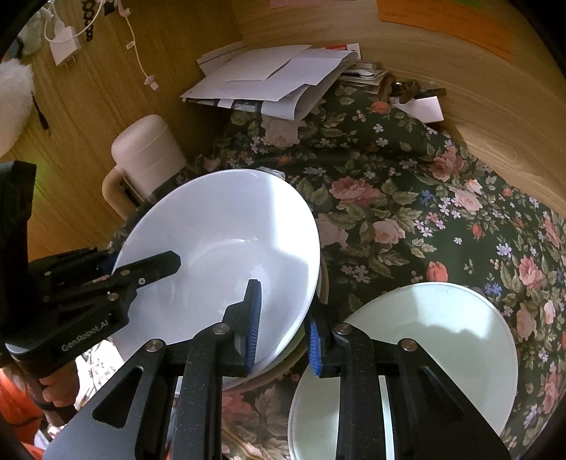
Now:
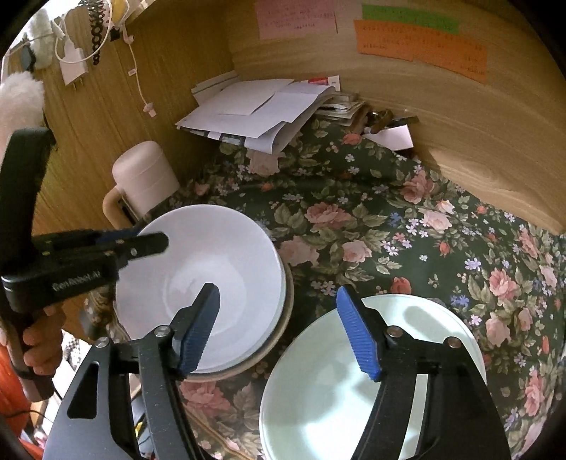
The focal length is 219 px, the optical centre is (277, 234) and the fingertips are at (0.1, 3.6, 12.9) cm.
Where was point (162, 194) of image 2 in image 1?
[168, 172]
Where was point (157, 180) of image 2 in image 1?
[162, 156]
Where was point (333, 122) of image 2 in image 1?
[358, 88]
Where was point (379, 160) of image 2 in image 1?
[409, 132]
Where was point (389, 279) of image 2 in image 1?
[424, 263]
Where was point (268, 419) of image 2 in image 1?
[298, 425]
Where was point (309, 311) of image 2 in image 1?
[339, 301]
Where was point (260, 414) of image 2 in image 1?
[289, 420]
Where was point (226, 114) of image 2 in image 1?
[238, 81]
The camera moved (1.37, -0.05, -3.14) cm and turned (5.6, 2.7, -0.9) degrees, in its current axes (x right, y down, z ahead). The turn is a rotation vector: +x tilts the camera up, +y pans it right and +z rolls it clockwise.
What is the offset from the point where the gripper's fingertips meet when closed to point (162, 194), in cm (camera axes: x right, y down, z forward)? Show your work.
In image 1: (168, 172)
Lens distortion: too large to triangulate
Depth ~ 27.1 cm
Right of the camera ~ -15.9 cm
Down from the camera ~ -5.5 cm
Offset = (right, down, depth) - fingertips = (-15.9, -5.5, 27.1) - (0.1, 3.6, 12.9) = (-16.0, -9.1, 14.2) cm
If I closed now, would that point be between the fingertips? no
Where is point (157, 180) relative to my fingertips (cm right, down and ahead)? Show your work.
In image 1: (162, 156)
Lens distortion: too large to triangulate
Depth ~ 25.7 cm
Right of the camera ~ -16.1 cm
Down from the camera ~ -7.3 cm
Offset = (right, down, depth) - fingertips = (-16.1, -7.3, 25.7) - (0.1, 3.6, 12.9) = (-16.2, -10.9, 12.8) cm
If I closed now, would that point be between the fingertips? no
